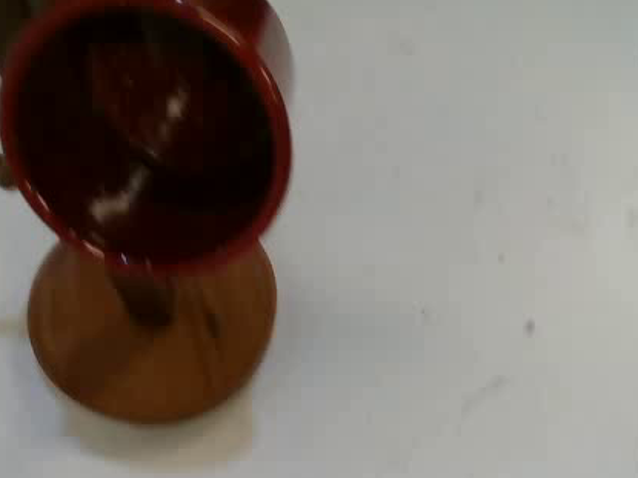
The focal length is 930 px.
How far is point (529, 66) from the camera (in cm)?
63.3
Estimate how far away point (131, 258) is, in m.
0.352
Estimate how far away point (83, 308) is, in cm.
55.0
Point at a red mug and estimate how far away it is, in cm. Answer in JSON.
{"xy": [143, 120], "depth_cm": 38.6}
